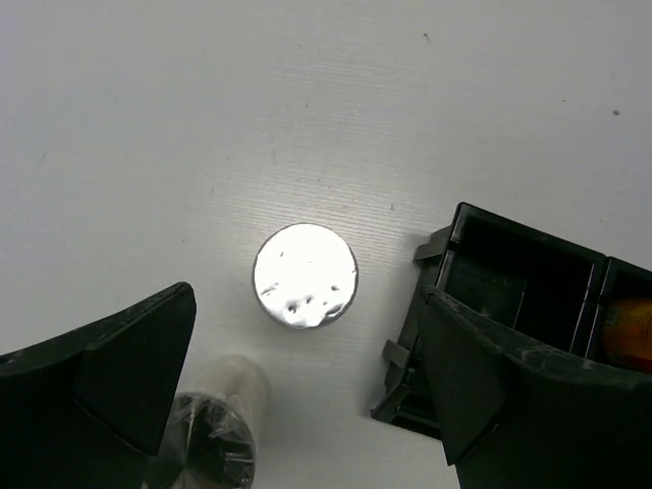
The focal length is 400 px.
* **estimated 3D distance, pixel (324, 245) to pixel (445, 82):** 268 millimeters.
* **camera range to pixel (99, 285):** 349 millimeters.
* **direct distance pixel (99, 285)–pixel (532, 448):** 362 millimeters.
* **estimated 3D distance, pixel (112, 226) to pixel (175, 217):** 56 millimeters.
